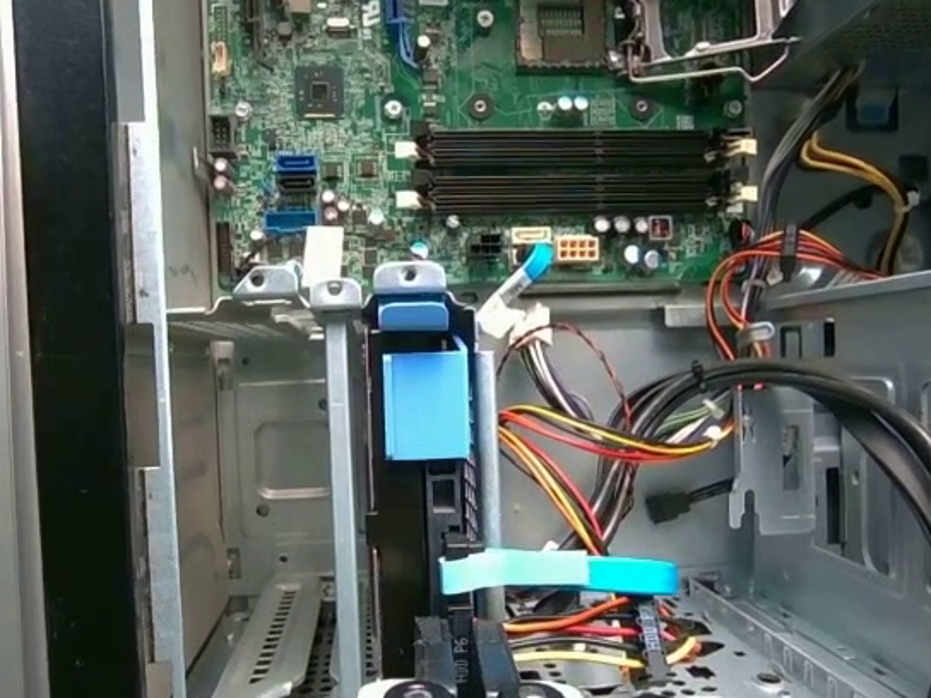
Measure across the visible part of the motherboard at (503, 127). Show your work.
Actual size ≈ 24.0 cm
Edges: (209, 127), (740, 127)
Apparent size = 740 − 209 = 531 px
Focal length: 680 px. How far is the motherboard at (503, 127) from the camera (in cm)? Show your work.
Distance = focal length × actual size / apparent size = 680 × 24.0 / 531 = 30.7 cm
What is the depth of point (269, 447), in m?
0.315
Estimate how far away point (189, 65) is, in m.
0.273
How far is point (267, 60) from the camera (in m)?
0.295
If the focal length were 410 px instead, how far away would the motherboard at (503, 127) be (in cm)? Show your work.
Distance = focal length × actual size / apparent size = 410 × 24.0 / 531 = 18.5 cm
